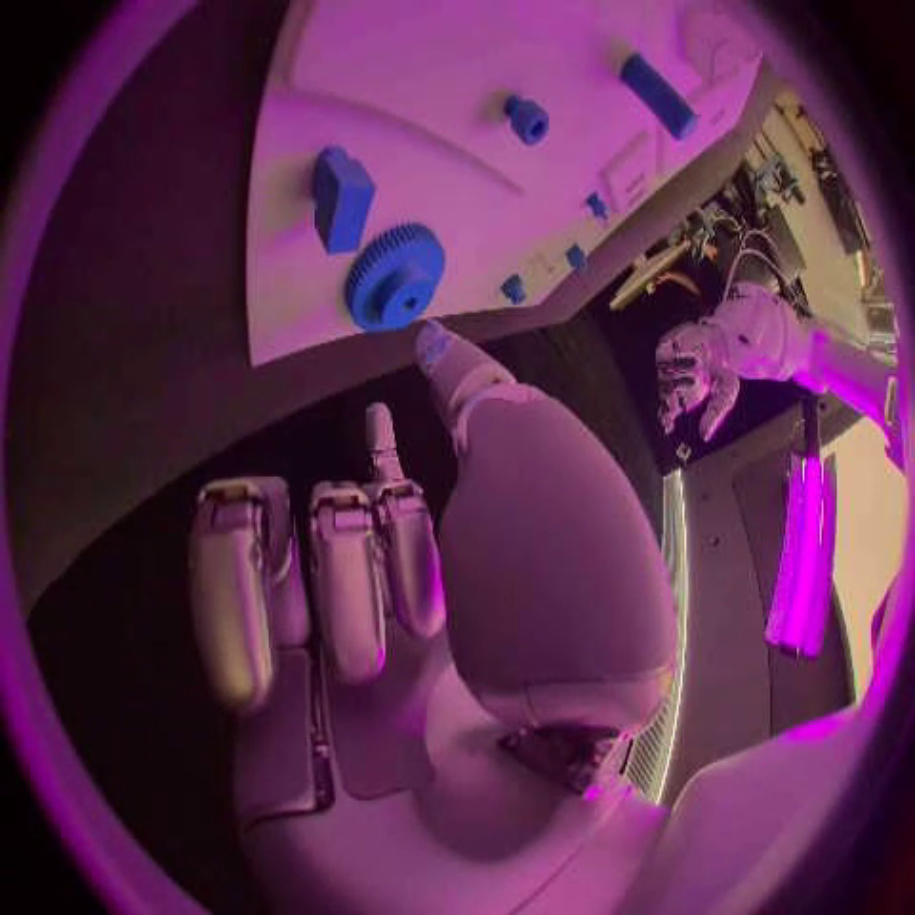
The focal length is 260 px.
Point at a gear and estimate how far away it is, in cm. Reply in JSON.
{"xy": [395, 277], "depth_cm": 11.5}
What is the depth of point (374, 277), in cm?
11.1
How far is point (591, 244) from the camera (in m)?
0.27
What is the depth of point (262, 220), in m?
0.06
